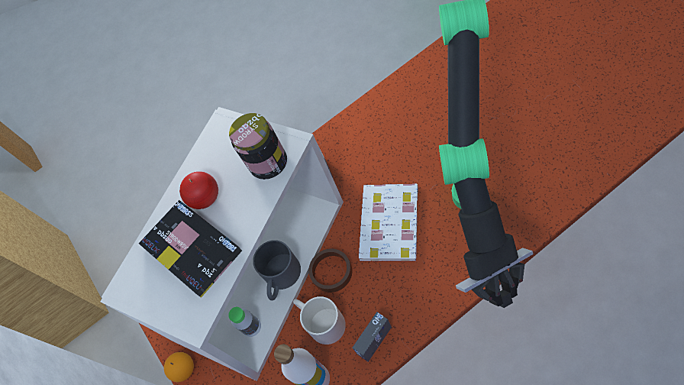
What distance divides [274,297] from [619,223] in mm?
1350

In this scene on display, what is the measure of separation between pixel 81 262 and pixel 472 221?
200.6cm

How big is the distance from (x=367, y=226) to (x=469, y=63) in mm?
586

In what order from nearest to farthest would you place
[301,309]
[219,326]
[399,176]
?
[301,309] → [219,326] → [399,176]

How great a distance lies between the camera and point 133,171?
2.574 metres

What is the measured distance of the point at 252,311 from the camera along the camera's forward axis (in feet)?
4.223

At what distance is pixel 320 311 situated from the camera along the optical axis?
1.268 m

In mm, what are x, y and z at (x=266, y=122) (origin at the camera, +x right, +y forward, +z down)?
(-129, 1021, -119)

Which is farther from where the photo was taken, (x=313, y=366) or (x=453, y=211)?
(x=453, y=211)

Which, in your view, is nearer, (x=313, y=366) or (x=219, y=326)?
(x=313, y=366)

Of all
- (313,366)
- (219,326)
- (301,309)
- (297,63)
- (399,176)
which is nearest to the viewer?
(313,366)

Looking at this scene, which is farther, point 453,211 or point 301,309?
point 453,211

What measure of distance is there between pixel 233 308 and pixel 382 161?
486 millimetres

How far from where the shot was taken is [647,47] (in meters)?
1.407

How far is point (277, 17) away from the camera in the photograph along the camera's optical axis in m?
2.823

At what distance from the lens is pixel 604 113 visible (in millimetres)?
1352

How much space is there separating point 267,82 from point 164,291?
5.712 feet

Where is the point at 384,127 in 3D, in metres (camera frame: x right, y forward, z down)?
(0.102, 1.453, -0.156)

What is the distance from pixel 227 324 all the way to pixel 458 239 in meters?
0.527

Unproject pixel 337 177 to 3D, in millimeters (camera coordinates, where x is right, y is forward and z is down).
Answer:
(-10, 1415, -35)

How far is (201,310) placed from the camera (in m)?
1.011

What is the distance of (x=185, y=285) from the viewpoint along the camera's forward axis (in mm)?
1039

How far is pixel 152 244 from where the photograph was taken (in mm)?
1064
